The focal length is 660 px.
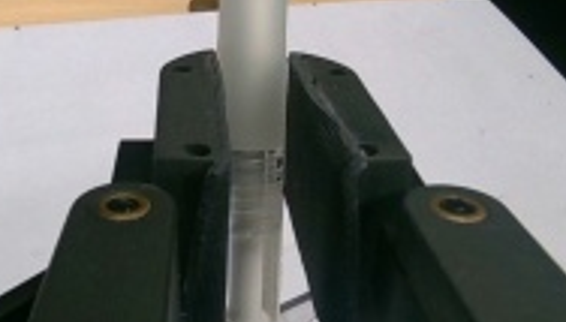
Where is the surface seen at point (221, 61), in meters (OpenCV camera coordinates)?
(-0.010, -0.016, 0.103)

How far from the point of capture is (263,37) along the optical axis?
0.10 metres

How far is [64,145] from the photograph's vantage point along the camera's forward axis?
28.5 centimetres

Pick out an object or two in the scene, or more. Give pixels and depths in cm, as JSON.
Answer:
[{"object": "frosted white pen", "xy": [254, 1], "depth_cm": 9.9}]

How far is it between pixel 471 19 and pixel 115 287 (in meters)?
0.50

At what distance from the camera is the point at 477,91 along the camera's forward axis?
1.504 ft

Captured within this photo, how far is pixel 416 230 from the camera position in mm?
73

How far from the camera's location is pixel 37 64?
305mm

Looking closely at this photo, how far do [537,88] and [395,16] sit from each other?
11.9 cm

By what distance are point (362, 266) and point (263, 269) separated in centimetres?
2.1

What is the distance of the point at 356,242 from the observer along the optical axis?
0.277ft

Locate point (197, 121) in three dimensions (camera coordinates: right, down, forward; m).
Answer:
(-0.012, -0.005, 0.088)

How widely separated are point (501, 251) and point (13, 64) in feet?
0.92

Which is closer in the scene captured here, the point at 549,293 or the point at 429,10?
the point at 549,293

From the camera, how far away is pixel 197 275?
8.2 cm

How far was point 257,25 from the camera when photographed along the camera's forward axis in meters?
0.10

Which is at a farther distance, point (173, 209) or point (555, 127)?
point (555, 127)

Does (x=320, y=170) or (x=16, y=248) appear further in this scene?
(x=16, y=248)
